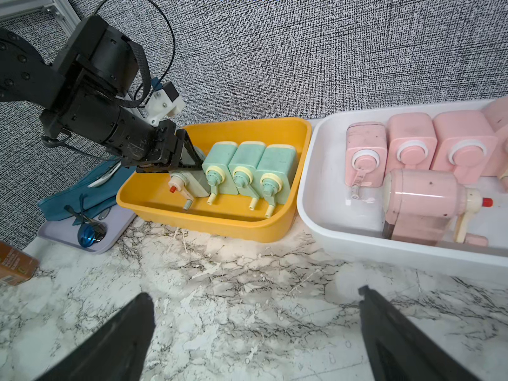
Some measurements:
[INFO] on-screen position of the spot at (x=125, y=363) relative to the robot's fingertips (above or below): Below
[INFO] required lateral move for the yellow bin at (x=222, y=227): Left
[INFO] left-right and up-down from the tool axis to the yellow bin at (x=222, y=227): Left 51 mm / down 104 mm
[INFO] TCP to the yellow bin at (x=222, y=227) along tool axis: 191 mm
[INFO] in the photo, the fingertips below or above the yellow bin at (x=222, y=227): Below
